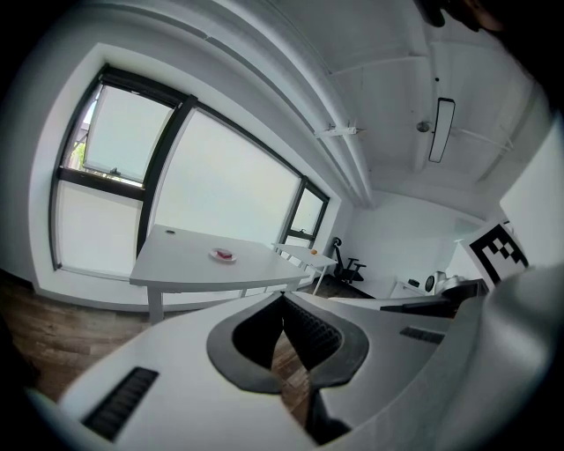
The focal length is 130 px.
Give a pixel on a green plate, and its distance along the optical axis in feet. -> I don't see the green plate anywhere in the frame.
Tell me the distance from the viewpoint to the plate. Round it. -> 2 feet
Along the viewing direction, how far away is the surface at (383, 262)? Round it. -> 8 feet
